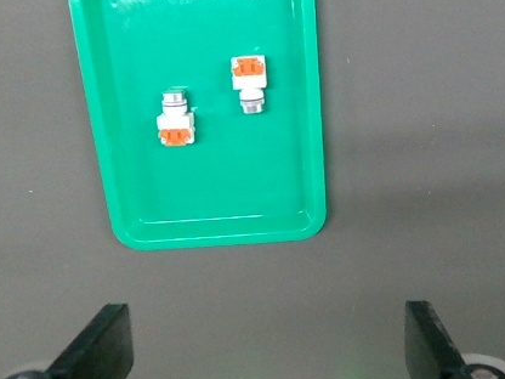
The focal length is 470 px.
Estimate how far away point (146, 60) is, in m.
0.545
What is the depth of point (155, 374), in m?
0.669
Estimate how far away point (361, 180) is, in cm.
59.3
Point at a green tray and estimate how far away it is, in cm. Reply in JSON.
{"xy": [159, 26], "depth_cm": 53.4}
